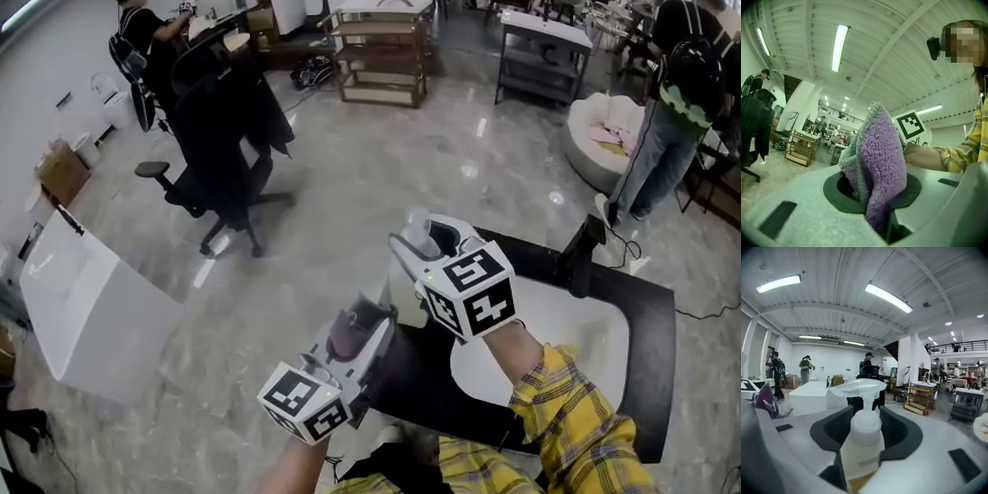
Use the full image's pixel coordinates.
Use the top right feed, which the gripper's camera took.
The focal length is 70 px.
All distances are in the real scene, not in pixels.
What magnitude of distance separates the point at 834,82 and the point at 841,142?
284.7 centimetres

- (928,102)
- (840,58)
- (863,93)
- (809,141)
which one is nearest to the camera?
(840,58)

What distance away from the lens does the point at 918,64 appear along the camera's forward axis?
1.166 metres

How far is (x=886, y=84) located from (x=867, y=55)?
105.9 centimetres

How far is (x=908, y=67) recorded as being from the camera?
1370 mm

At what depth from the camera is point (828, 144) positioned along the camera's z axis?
3400 mm

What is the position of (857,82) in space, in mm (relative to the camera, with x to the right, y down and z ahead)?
(-246, -1477, 2451)

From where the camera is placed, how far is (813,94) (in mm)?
2362

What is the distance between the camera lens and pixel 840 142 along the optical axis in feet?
11.886

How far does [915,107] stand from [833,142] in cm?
415.8

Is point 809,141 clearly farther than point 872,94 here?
No

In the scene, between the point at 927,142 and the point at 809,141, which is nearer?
the point at 809,141

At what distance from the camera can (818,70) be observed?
216.3 cm

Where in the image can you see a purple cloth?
(877, 159)

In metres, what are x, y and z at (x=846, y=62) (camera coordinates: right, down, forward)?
(-0.546, -1.777, 1.749)

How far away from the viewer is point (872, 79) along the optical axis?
2.154 meters

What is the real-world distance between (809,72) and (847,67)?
149.1 cm

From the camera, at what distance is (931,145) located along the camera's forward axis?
296.1cm
